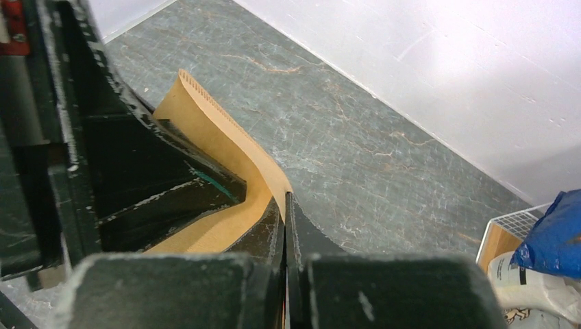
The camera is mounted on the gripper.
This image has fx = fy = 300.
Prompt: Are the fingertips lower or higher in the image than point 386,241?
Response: higher

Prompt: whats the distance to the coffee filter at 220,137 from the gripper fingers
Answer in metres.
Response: 0.045

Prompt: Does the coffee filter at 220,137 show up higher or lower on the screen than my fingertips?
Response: higher

